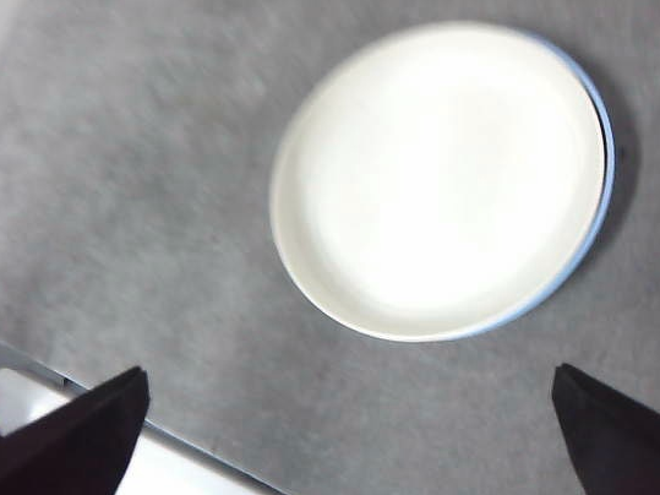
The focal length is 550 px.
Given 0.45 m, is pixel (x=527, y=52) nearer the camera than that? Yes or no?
Yes
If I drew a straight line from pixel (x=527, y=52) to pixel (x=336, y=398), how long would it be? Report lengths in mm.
246 mm
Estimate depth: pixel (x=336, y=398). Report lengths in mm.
362 mm
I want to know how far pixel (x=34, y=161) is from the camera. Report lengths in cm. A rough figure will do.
62 cm
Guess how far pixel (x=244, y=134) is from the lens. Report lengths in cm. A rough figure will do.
46 cm
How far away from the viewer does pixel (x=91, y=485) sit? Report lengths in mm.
102 mm
